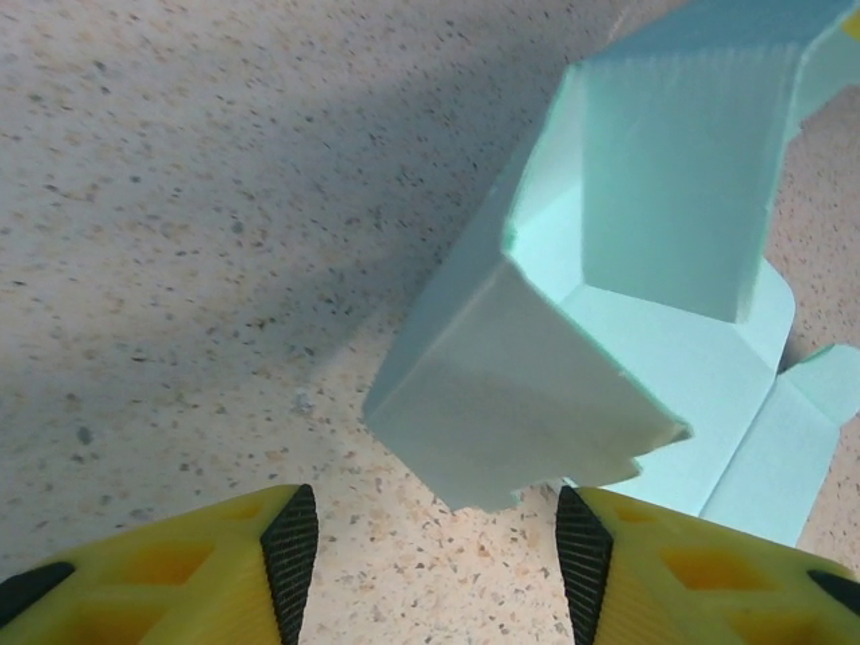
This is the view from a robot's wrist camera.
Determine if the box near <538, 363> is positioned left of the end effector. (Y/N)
N.

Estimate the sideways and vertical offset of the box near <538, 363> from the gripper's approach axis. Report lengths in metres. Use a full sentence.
To center the box near <538, 363> on the tool axis, the gripper moves 0.016 metres to the right and 0.028 metres up.

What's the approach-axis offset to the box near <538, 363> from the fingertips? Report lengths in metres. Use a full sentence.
In the gripper's forward direction, the gap from the tips to the box near <538, 363> measures 0.005 metres.

